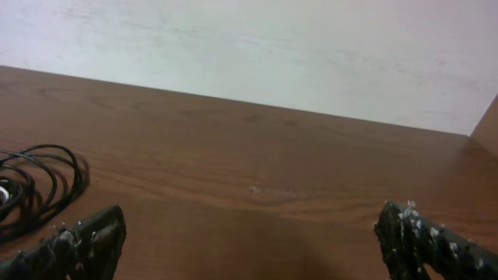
The wooden side board at 250,185 lies ahead of the gripper tips, along the gripper axis, by 9.2 in.
